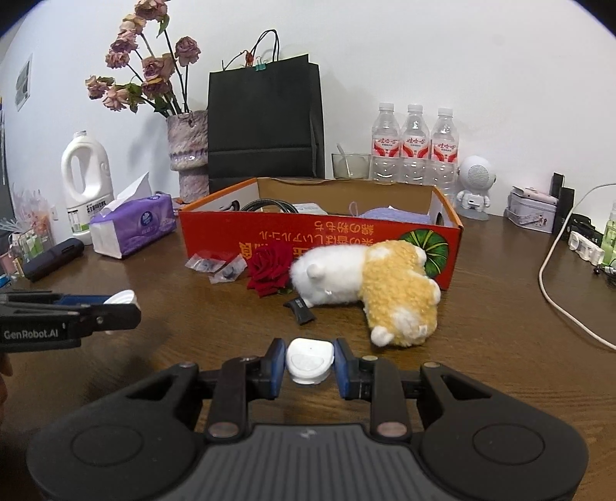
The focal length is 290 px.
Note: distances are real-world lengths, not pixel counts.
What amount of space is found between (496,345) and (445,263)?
0.099 metres

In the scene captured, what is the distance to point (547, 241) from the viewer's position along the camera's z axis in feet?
1.359

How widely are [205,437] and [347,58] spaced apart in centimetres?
70.5

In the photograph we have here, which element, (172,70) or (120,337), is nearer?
(120,337)

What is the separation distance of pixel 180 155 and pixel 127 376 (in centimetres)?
59.7

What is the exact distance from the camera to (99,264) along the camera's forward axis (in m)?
0.375

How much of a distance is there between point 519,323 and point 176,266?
0.406 metres

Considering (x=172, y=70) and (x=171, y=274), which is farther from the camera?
(x=172, y=70)

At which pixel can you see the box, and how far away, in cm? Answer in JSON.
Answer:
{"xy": [320, 239], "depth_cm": 29.1}

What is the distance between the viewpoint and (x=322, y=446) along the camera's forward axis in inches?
2.01

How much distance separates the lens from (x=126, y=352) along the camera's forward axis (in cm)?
20.7

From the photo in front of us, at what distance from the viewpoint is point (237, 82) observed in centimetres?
50.9

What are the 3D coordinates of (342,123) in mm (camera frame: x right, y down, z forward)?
(76, -354, 588)

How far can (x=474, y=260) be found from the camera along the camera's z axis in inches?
13.63

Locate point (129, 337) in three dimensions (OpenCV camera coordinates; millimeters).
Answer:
(-167, 55, 225)

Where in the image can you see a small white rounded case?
[310, 358]

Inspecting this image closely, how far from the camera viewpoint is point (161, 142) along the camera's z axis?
0.752 m

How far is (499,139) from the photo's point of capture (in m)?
0.482

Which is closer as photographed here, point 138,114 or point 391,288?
point 391,288
